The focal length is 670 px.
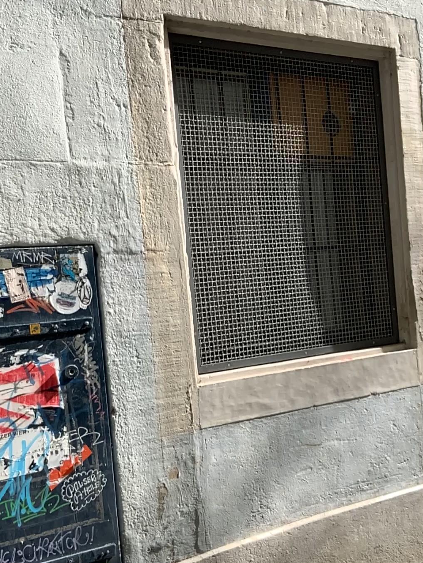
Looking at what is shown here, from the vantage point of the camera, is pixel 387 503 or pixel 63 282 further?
pixel 387 503

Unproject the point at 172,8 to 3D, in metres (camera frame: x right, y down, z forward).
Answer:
(-0.14, -0.95, 2.39)

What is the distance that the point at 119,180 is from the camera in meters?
2.25

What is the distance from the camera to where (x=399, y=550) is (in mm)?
2783

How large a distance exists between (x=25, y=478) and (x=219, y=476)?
702 millimetres

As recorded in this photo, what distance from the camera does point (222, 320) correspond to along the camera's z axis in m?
2.53

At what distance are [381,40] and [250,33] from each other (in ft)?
2.16

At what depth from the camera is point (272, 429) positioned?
2503mm

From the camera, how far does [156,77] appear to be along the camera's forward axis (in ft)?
7.70

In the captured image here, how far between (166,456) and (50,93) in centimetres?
126

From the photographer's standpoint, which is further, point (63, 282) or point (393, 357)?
point (393, 357)

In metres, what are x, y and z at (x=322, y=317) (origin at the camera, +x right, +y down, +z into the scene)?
(0.46, 0.15, 2.77)

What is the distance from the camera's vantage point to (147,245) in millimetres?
2278

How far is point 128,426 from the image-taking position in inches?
87.1

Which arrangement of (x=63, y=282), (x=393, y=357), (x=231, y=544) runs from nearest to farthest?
(x=63, y=282) < (x=231, y=544) < (x=393, y=357)

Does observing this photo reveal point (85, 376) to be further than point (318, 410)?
No

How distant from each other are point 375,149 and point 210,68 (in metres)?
0.89

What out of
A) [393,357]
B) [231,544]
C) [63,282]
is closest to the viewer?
[63,282]

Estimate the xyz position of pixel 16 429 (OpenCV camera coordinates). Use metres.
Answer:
(-0.60, 0.45, 2.02)

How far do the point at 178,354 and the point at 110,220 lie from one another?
0.52 metres

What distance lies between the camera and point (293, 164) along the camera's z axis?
2.82m

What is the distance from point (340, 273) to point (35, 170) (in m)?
1.42

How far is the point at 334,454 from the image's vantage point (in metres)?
2.65
